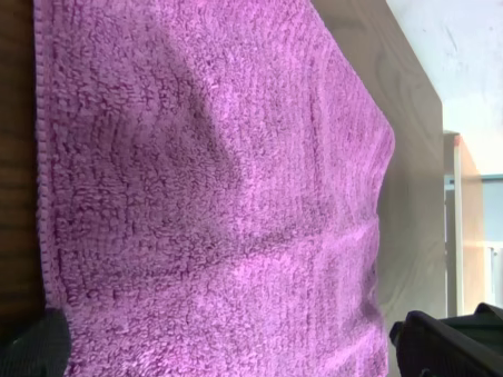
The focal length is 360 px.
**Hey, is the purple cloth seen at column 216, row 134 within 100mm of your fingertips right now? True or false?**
true

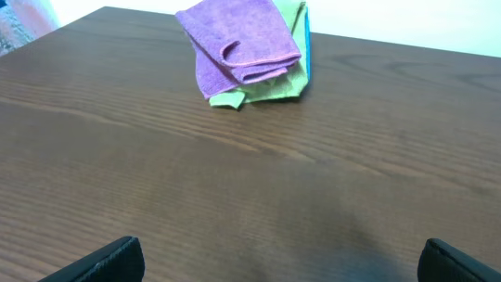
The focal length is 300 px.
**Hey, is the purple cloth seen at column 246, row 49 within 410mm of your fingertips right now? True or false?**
true

